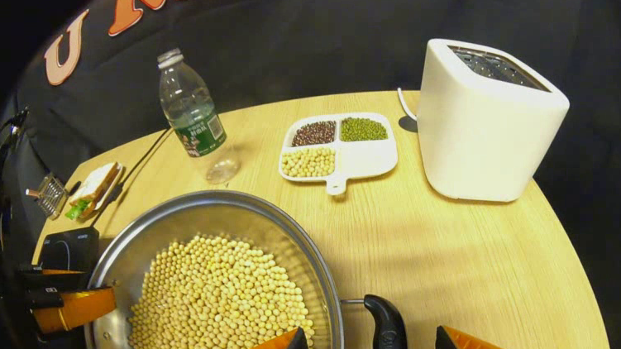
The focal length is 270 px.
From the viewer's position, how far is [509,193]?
0.852ft

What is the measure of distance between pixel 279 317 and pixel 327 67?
0.588 meters

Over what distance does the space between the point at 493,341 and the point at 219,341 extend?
0.819 feet

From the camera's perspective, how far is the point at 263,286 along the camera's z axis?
22.8 cm

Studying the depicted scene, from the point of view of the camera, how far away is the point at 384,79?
61.6cm

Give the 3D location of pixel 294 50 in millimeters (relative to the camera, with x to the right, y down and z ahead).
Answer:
(-50, -329, 576)

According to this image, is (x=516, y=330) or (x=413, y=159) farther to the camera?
(x=413, y=159)

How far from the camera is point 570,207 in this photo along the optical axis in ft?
1.653

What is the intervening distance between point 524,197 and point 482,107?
7.07 inches

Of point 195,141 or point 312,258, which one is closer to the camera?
point 312,258

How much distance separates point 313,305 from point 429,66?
0.344 meters

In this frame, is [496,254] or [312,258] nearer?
[312,258]

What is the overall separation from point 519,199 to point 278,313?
325 millimetres

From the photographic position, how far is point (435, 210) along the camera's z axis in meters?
0.287

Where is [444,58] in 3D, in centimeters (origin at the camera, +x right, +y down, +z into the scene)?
(12.9, -15.1, 24.4)

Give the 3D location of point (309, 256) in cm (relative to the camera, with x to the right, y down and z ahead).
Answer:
(-0.1, 6.4, 18.1)

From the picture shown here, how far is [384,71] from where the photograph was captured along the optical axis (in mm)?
601

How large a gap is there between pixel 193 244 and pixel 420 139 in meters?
0.329

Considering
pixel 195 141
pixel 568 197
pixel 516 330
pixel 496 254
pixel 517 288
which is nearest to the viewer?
pixel 516 330

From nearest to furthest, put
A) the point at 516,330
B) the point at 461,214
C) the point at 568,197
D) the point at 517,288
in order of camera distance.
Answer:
1. the point at 516,330
2. the point at 517,288
3. the point at 461,214
4. the point at 568,197

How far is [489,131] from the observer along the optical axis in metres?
0.214

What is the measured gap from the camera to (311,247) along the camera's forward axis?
0.182 m

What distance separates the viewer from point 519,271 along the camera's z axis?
200 mm
